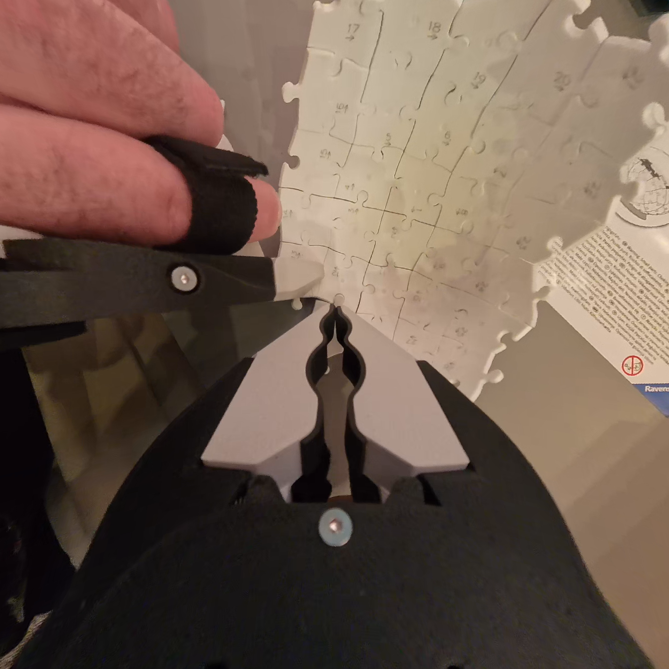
Question: What's the distance from my viewpoint to point x=8, y=267? [cm]
Answer: 5.1 centimeters

Question: Is point x=303, y=122 more in the foreground than point x=582, y=22? Return a boolean.
Answer: true

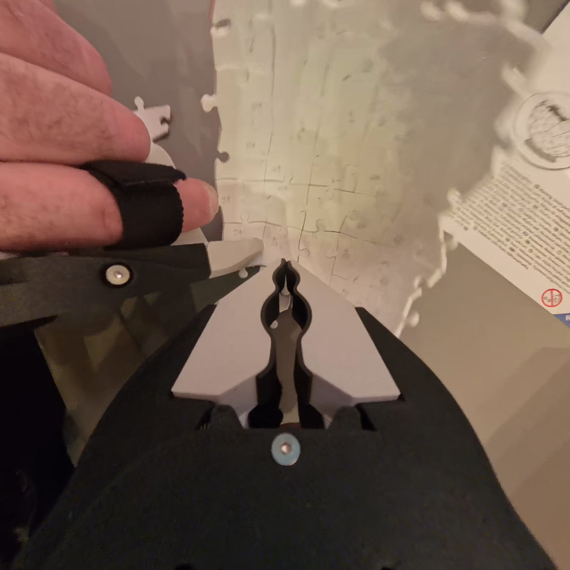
Question: What's the distance from my viewpoint to point x=451, y=315? [cm]
Answer: 15.7 centimeters

Question: Is point x=271, y=404 more in the foreground than point x=103, y=289? Return a boolean.
Answer: false

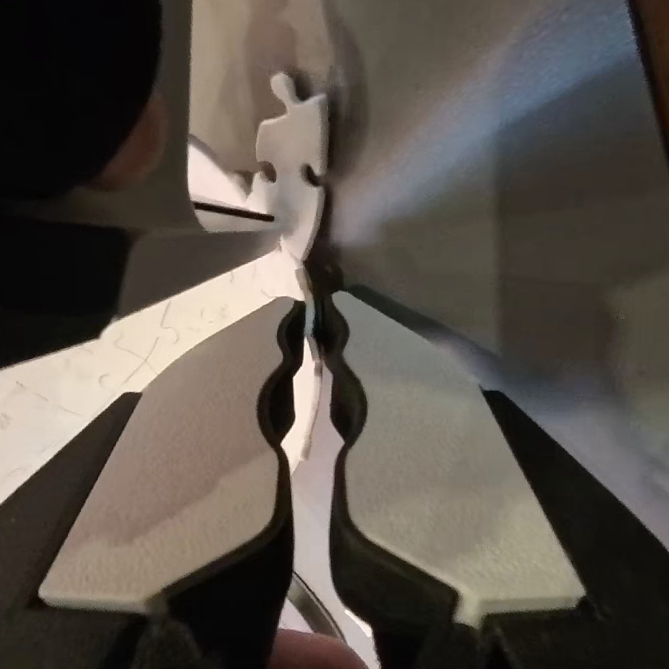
Question: What's the distance from my viewpoint to point x=409, y=534? [cm]
Answer: 7.0 centimeters

Question: Is point x=538, y=367 more in the foreground than point x=169, y=484? Return a boolean.
Answer: false

